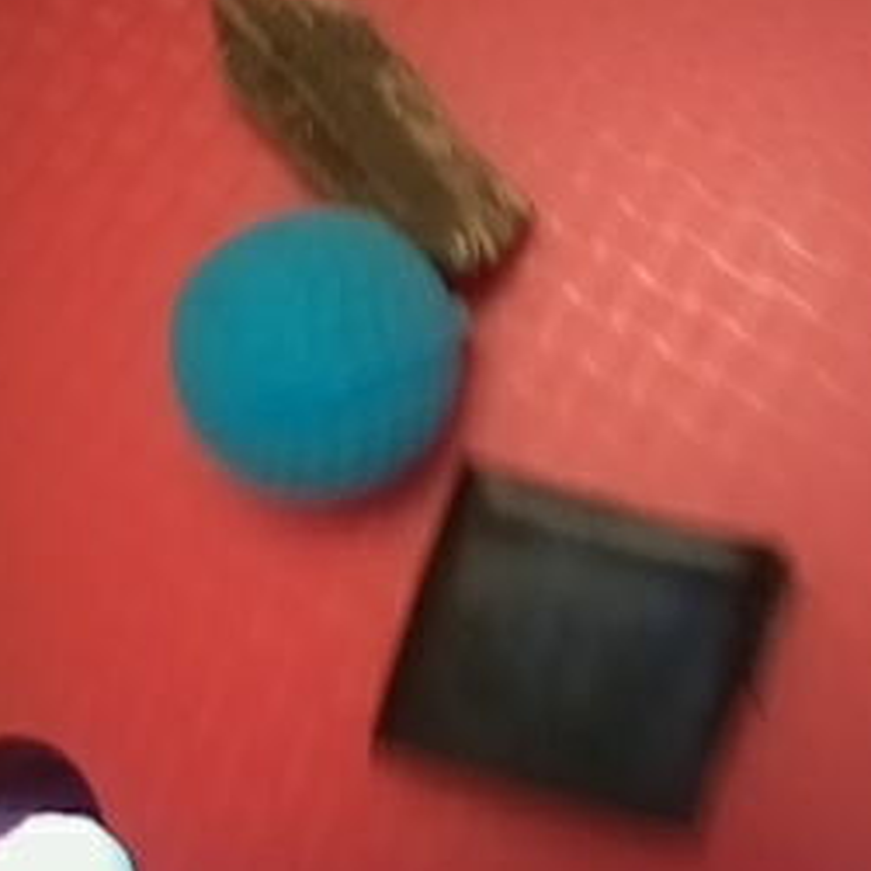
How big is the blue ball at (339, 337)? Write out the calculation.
Actual size ≈ 4.0 cm
Edges: (201, 439), (431, 271)
Apparent size = √((431 − 201)² + (439 − 271)²) = 285 px
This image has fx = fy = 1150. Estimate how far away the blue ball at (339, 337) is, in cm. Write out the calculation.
Distance from the camera = focal length × actual size ÷ apparent size = 1150 × 4.0 ÷ 285 = 16.1 cm
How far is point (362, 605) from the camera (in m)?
0.185
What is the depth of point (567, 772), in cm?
15.7
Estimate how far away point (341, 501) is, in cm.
18.8
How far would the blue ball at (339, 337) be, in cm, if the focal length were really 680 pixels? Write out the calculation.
Distance from the camera = focal length × actual size ÷ apparent size = 680 × 4.0 ÷ 285 = 9.5 cm
